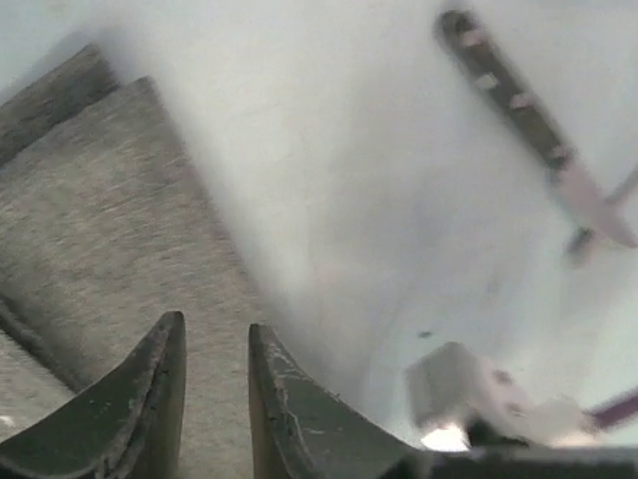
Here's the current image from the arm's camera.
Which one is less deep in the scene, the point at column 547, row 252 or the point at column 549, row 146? the point at column 549, row 146
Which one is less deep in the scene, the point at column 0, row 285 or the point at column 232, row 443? the point at column 0, row 285
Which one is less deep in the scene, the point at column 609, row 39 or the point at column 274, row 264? the point at column 274, row 264
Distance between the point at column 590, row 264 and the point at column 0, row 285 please 33.3 centimeters
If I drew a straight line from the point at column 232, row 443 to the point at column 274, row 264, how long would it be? 7.7 centimeters
